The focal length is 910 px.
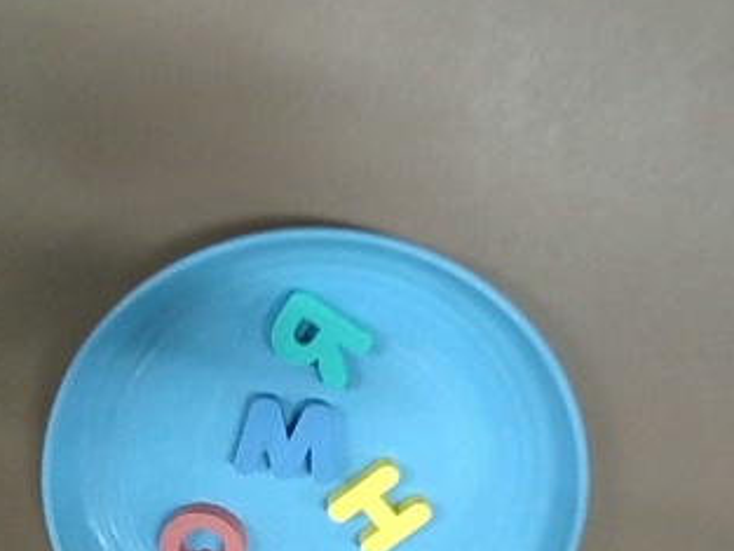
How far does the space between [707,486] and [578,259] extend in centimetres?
10.9

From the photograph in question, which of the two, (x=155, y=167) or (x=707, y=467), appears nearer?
(x=155, y=167)

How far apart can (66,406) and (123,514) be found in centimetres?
5.0

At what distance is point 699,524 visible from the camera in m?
0.358

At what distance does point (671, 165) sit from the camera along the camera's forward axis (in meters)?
0.330

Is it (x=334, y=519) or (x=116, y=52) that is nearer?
(x=116, y=52)

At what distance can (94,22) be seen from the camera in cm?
31.7

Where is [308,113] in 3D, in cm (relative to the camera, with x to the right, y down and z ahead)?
(-2.0, -5.6, 32.4)

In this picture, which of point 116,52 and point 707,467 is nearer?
point 116,52

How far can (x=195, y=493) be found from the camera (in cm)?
34.2

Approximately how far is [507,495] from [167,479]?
0.425 feet

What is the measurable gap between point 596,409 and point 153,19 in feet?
0.707

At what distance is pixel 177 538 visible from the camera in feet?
1.124

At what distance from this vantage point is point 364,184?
32.9 centimetres

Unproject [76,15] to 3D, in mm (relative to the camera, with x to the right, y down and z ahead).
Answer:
(-98, -88, 317)

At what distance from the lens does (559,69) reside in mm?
323

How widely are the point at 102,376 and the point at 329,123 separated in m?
0.120

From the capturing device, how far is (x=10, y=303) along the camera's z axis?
0.336 meters

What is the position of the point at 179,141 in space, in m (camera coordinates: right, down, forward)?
(-0.066, -0.047, 0.326)

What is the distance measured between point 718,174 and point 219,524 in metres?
0.228

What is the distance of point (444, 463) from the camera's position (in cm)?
34.3
